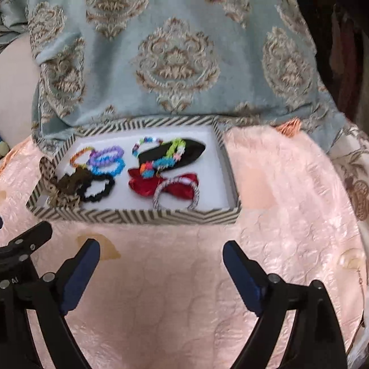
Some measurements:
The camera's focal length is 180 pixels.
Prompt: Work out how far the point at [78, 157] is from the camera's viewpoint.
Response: approx. 0.33 metres

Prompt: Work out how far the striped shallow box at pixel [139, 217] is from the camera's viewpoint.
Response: approx. 0.20 metres

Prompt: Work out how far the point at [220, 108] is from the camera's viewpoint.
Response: approx. 0.37 metres

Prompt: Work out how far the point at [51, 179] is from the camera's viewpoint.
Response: approx. 0.25 metres

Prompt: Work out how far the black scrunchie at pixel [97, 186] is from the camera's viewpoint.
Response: approx. 0.27 metres

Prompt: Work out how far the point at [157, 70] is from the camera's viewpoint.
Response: approx. 0.34 metres

